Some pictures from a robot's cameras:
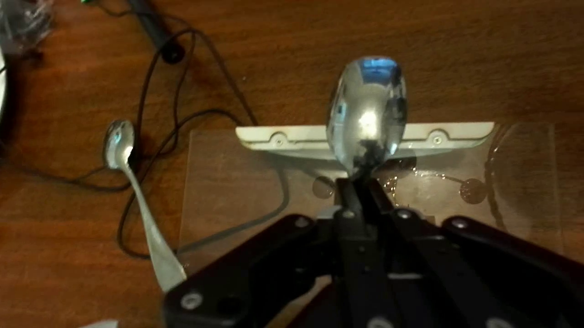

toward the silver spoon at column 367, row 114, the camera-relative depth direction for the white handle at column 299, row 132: closer
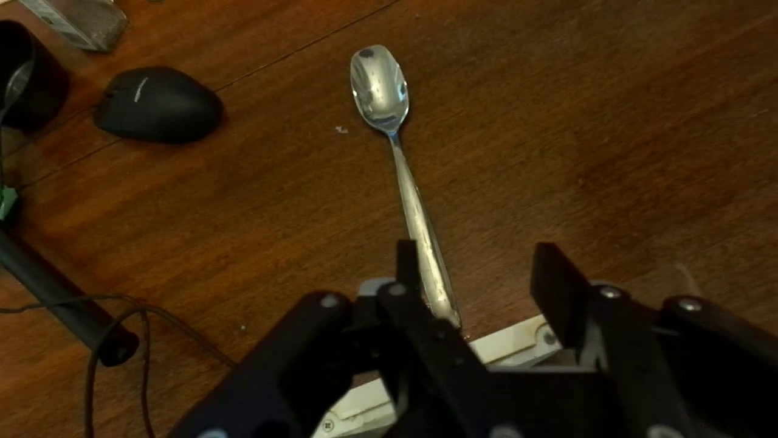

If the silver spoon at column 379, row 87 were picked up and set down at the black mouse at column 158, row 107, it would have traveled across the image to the left.
